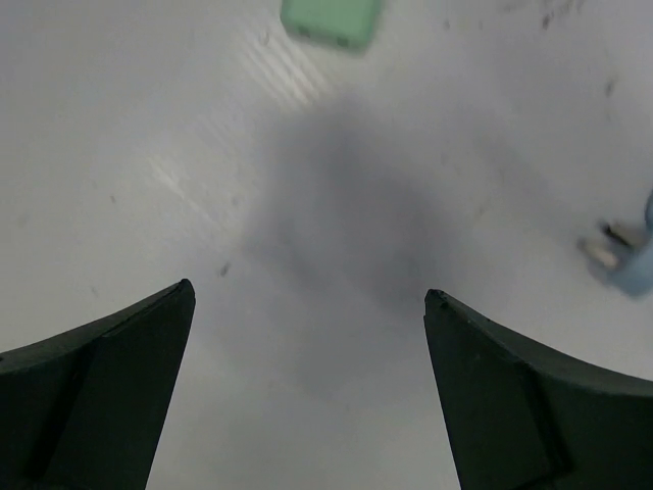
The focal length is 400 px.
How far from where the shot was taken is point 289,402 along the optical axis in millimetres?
253

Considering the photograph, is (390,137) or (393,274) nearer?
(390,137)

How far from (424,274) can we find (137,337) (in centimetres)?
16.4

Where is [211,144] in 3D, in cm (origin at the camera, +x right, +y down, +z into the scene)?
(-5.8, -5.3, 20.5)

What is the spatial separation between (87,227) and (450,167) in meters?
0.20

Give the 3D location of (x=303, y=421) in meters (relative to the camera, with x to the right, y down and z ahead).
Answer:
(-0.014, 0.112, 0.257)

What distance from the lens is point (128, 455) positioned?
3.99 inches

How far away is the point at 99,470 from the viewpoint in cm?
8.9

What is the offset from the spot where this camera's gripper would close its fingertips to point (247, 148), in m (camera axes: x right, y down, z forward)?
(-0.034, -0.069, 0.057)

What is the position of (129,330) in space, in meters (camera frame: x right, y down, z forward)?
(-0.050, 0.021, 0.100)

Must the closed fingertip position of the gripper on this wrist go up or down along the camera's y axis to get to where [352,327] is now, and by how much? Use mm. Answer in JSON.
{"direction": "down", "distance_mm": 30}

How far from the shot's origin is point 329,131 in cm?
20.4

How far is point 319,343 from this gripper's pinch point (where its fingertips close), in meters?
0.10

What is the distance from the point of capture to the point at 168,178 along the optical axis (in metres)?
0.21

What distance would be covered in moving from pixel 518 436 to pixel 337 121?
164 mm

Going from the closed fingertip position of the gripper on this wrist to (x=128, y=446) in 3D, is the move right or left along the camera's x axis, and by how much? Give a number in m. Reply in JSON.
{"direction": "left", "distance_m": 0.045}

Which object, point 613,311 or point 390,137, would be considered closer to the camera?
point 390,137

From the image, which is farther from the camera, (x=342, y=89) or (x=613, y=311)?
(x=613, y=311)

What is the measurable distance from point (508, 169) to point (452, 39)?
72mm

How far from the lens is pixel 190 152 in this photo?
0.21 metres

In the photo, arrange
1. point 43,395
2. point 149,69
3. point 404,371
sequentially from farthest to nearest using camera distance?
point 404,371, point 149,69, point 43,395

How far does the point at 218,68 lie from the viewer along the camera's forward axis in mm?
195

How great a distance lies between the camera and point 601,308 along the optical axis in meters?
0.24

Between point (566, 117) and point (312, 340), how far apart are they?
0.18 metres

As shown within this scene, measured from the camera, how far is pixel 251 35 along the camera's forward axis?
191 mm

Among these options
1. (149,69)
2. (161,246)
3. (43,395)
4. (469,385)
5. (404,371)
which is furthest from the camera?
(404,371)

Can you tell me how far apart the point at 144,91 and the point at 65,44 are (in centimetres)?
4.1
